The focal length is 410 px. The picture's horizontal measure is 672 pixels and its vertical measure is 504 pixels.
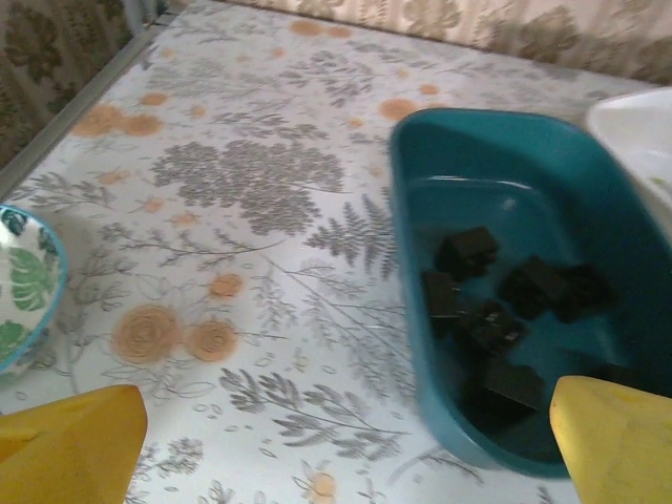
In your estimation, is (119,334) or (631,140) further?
(631,140)

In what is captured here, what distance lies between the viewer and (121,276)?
0.886 feet

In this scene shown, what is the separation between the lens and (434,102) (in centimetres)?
42.2

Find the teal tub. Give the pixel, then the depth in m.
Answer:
[494,121], 0.309 m

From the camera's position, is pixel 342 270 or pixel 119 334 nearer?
pixel 119 334

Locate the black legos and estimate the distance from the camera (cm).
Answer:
(494, 315), 25.4 cm

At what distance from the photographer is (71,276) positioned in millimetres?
267

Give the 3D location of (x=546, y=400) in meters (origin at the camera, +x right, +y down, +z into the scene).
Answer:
(0.125, 0.089, 0.244)

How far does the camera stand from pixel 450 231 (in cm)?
31.5

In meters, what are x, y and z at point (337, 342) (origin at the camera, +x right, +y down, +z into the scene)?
(-0.001, 0.057, 0.258)

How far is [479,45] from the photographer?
50.6 centimetres

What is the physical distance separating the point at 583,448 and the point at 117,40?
610 mm

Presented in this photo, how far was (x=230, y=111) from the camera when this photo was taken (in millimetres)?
381

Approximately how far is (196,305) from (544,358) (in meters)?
0.226

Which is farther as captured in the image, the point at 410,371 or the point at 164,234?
the point at 164,234

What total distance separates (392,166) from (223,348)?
0.154m

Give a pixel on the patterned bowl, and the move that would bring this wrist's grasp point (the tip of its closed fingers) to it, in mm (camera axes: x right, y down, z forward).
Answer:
[21, 284], offset (-188, -16, 143)

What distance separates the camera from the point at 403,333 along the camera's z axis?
266 mm

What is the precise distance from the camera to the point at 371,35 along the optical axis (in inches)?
19.35

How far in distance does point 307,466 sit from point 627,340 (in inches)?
8.45
